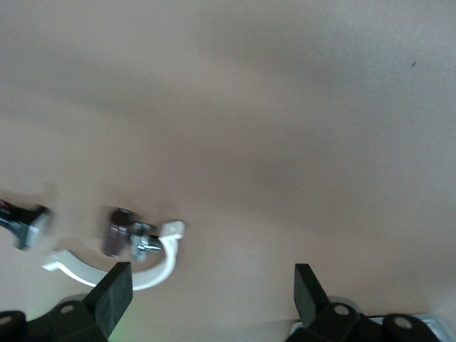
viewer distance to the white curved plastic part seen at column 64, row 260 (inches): 15
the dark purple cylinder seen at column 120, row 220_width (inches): 1
